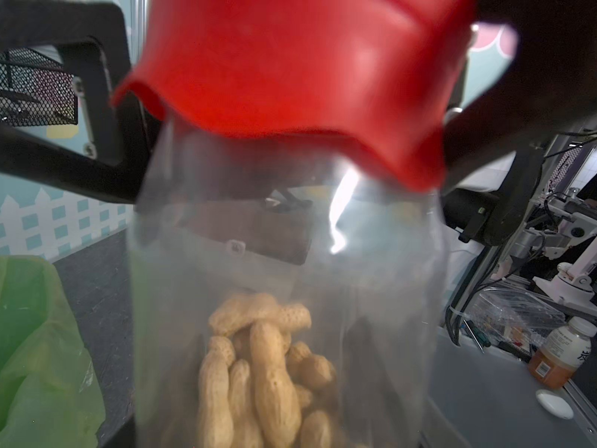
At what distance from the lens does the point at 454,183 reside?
0.078 meters

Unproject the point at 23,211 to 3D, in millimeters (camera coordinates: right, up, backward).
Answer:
(-596, 26, -501)

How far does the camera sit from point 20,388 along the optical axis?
0.141 m

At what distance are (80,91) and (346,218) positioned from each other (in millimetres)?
80

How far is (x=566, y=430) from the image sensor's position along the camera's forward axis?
552 mm

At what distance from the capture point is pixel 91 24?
0.057 meters

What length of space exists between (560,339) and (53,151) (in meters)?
0.917

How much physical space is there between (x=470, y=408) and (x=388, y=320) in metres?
0.648

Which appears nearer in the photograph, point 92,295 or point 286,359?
point 286,359

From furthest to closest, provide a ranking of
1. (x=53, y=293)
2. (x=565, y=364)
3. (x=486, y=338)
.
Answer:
(x=486, y=338)
(x=565, y=364)
(x=53, y=293)

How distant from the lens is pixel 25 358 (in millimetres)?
153

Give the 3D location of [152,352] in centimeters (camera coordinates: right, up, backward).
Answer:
(-3.3, -2.7, -5.5)

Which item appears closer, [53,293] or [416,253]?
[416,253]

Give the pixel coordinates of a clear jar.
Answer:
(288, 271)

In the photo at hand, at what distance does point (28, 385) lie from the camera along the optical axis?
0.142 m

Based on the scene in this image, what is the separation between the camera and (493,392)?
0.587 metres

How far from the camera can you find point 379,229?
0.065 metres
